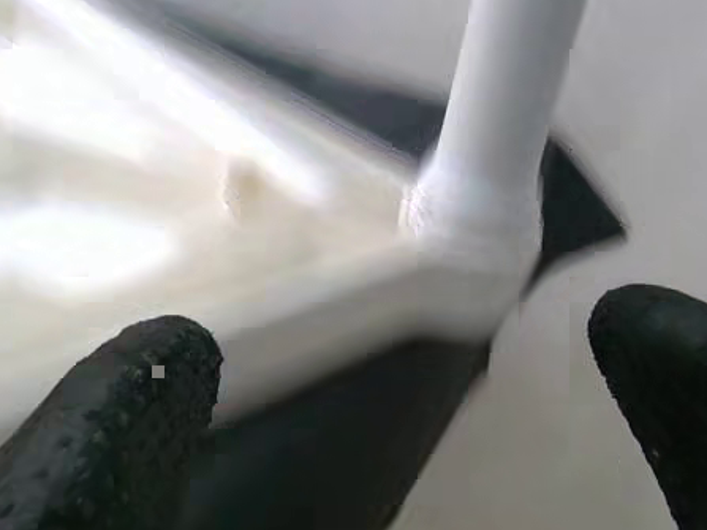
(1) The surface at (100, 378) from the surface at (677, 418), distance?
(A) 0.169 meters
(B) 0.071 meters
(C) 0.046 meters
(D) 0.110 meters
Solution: (B)
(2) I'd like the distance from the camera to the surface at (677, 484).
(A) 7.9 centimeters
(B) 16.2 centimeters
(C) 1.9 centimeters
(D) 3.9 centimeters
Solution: (A)
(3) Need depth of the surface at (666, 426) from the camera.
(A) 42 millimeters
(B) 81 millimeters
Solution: (B)
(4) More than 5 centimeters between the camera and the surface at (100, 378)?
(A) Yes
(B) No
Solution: (A)
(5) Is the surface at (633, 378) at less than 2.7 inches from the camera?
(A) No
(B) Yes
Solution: (A)
